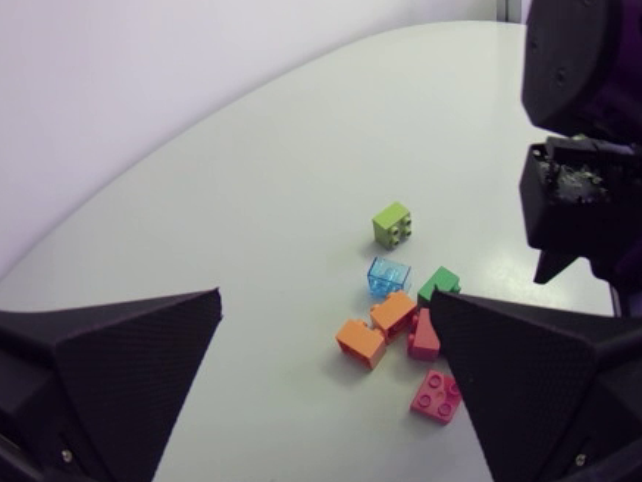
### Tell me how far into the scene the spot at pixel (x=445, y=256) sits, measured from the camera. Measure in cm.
Maybe 29.3 cm.

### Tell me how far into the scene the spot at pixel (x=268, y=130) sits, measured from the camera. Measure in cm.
Maybe 49.4 cm.

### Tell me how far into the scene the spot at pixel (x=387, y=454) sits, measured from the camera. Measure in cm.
Maybe 20.3 cm.

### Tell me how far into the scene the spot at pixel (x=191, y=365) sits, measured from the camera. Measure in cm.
Maybe 9.2 cm.

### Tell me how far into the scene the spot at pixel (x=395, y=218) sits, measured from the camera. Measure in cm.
Maybe 29.3 cm.

